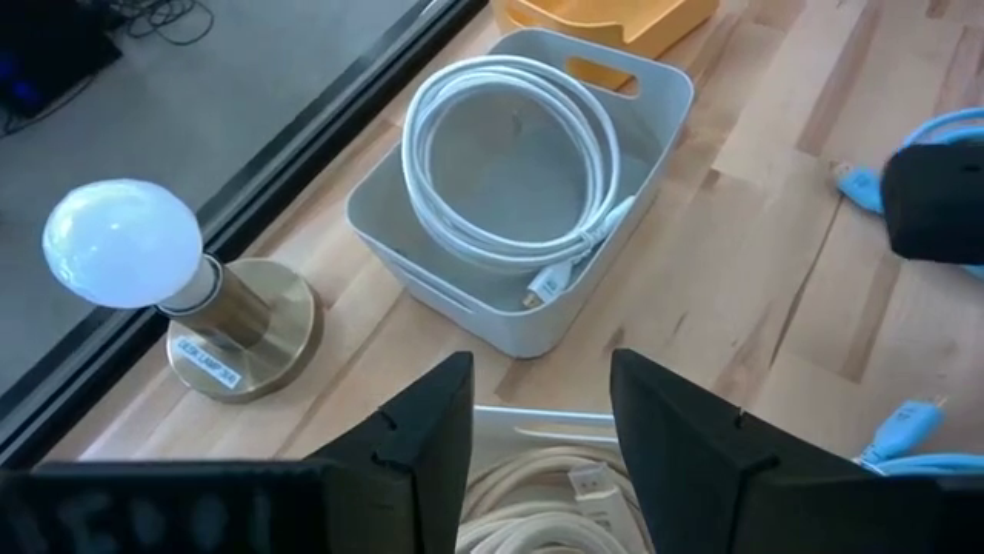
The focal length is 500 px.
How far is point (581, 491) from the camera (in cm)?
20.6
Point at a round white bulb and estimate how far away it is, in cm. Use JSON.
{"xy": [125, 245], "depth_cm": 21.2}
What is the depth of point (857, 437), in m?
0.27
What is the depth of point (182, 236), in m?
0.23
